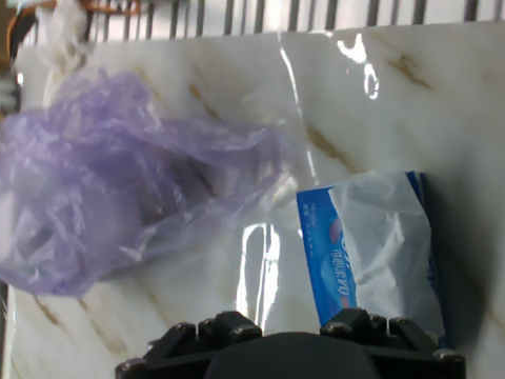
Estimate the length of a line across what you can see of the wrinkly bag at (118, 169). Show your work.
Physical span ≈ 18.2 cm
Edges: (78, 75), (155, 254)
Span in the image = √((155 - 78)² + (254 - 75)²) = 195 px
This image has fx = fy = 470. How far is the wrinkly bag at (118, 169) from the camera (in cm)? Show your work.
Distance = focal length · physical span / span in the image = 470 · 18.2 / 195 = 43.9 cm
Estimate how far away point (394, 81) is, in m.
0.384
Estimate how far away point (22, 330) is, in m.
0.710
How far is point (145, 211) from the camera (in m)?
0.443
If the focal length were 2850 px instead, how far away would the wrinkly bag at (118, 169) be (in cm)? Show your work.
Distance = focal length · physical span / span in the image = 2850 · 18.2 / 195 = 266.0 cm
